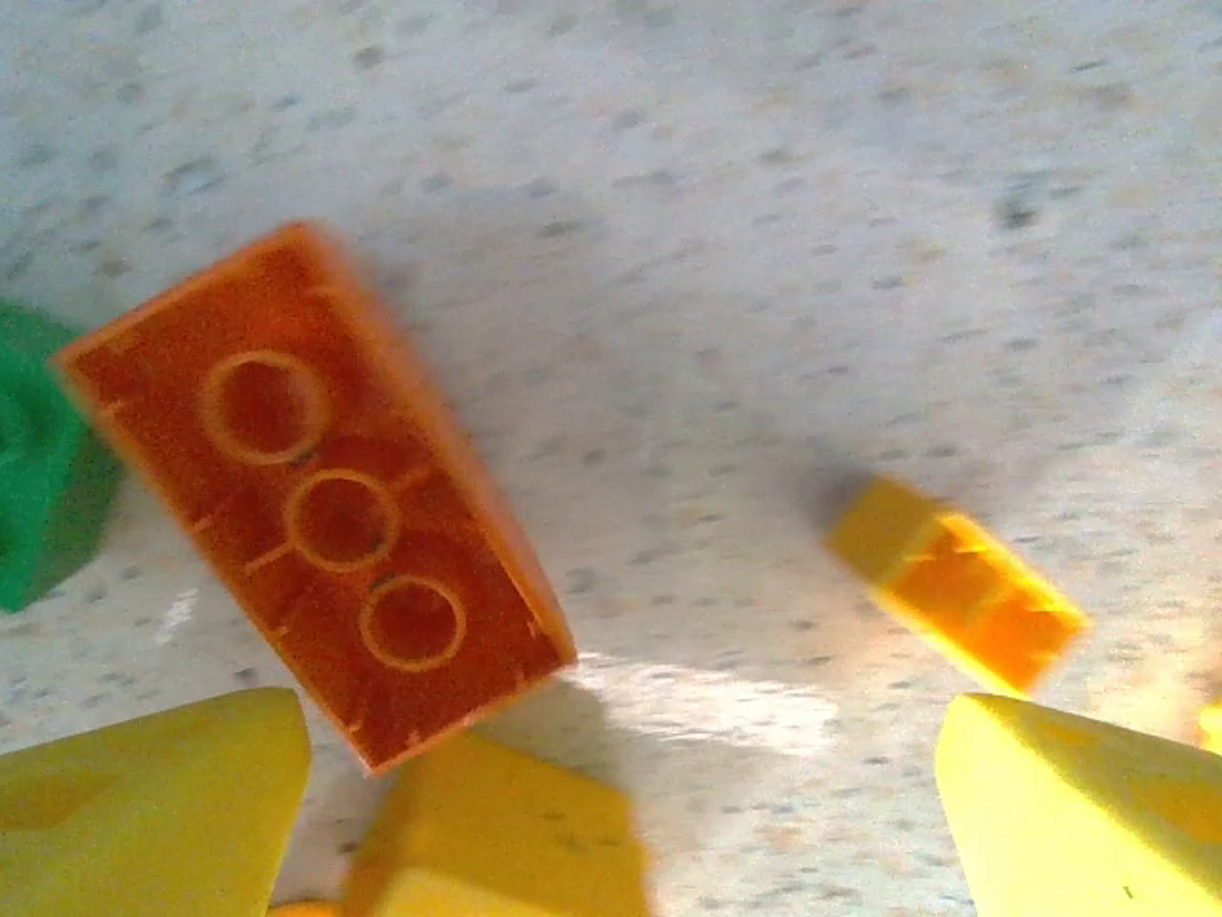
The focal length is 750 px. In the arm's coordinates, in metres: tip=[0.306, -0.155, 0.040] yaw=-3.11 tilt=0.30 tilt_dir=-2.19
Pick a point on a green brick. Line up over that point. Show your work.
Green brick: pixel (62, 476)
Spot straight below the gripper: (588, 624)
Offset right in the picture ≈ -0.065 m
Offset up in the picture ≈ 0.033 m
Picture right, in the arm's axes = (cos(yaw), sin(yaw)) = (cos(-3.11), sin(-3.11)) = (-1.000, -0.032)
Picture up, in the arm's axes = (-sin(yaw), cos(yaw)) = (0.032, -1.000)
Move = offset right · picture right + offset up · picture up = -0.065 · (-1.000, -0.032) + 0.033 · (0.032, -1.000) = (0.066, -0.031) m
Goal = tip + move = (0.306, -0.155) + (0.066, -0.031) = (0.372, -0.186) m
Distance to move = √(0.066² + (-0.031)²) = 0.073 m
Lined up already (within 0.02 m)? 0.073 ≥ 0.02, so no
